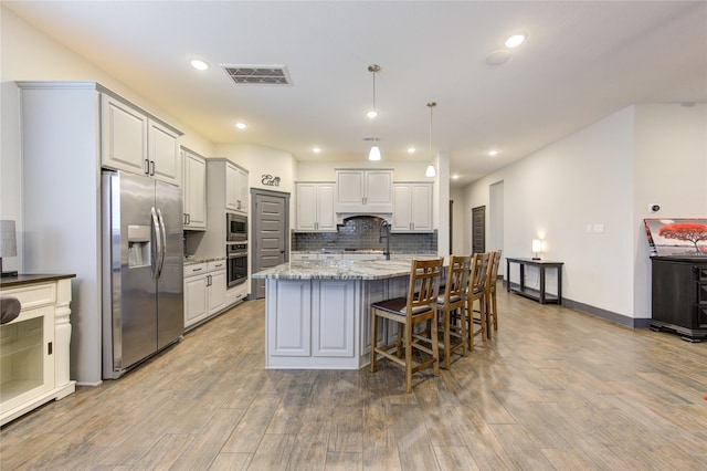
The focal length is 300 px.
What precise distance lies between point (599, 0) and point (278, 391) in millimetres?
3652

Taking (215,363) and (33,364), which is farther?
(215,363)

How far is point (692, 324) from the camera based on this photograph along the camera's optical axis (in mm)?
3277

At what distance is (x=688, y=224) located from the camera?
369cm

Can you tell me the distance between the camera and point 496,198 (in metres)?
8.04

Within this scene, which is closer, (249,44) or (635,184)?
(249,44)

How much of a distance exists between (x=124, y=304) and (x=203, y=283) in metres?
1.44

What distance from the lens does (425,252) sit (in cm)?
639

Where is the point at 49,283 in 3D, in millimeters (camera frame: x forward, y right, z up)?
(2072, -2136, -337)

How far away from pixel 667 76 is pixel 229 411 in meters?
5.11

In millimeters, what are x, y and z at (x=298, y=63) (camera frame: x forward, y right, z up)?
(2885, -534, 1678)

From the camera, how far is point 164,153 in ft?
10.0

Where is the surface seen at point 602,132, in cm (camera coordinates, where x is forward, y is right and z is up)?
(423, 357, 148)

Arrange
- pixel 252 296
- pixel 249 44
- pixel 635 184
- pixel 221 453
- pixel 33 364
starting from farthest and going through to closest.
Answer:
pixel 252 296, pixel 635 184, pixel 249 44, pixel 33 364, pixel 221 453

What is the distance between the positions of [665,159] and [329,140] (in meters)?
4.71

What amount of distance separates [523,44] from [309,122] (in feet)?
9.17

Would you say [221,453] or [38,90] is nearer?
[221,453]

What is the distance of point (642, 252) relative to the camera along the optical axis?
3768 mm

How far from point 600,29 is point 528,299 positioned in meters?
4.43

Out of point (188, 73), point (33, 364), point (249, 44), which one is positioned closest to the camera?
point (33, 364)

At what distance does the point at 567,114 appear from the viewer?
4020 millimetres

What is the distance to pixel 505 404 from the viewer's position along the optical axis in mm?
2086

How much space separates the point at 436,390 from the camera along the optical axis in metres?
2.26
